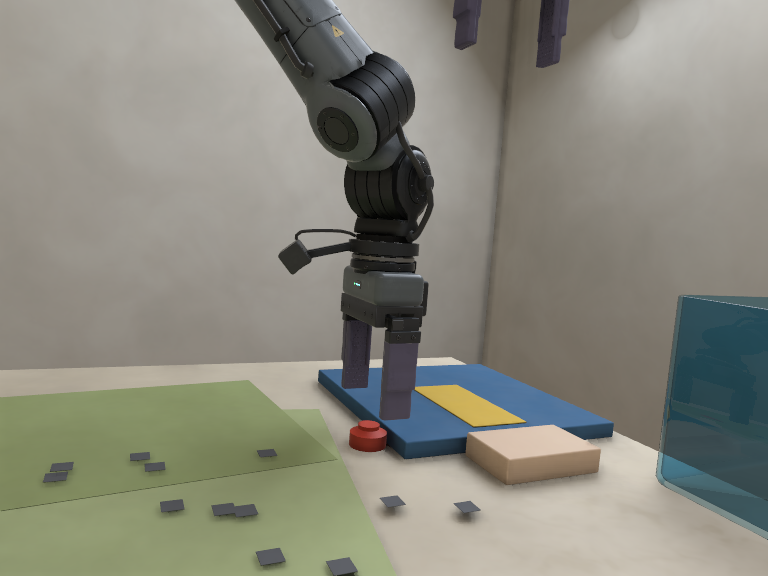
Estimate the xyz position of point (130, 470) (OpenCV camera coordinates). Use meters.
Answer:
(-0.211, 0.152, 0.479)

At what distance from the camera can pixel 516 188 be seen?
2.499 metres

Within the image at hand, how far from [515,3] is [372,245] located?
7.930 ft

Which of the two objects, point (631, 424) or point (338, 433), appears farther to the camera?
point (631, 424)

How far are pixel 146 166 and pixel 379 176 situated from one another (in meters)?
1.745

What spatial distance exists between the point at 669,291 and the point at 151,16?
6.361 ft

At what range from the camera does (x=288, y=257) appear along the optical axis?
1.761 ft

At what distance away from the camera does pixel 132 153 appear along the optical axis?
2001 mm

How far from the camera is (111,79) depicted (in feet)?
6.389

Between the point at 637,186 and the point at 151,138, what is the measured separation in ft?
5.484

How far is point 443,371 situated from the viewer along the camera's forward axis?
84.9 centimetres

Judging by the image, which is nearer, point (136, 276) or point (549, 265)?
point (136, 276)

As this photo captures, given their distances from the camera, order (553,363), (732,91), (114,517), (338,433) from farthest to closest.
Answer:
(553,363), (732,91), (338,433), (114,517)

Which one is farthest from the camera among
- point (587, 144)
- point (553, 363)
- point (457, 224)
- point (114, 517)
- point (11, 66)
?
point (457, 224)

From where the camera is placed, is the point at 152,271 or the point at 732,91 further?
the point at 152,271

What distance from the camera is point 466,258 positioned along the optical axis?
260.5 centimetres

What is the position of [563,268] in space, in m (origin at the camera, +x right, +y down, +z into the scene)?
(0.693, -0.075, 2.218)

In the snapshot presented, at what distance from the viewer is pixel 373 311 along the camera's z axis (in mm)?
526

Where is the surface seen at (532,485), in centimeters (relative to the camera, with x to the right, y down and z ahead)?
(13.4, 17.9, 52.1)

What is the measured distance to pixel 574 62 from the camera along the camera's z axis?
219.1cm

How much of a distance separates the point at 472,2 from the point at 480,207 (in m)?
2.070

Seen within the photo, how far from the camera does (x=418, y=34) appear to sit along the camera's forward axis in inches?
93.59

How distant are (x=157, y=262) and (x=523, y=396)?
5.516 feet
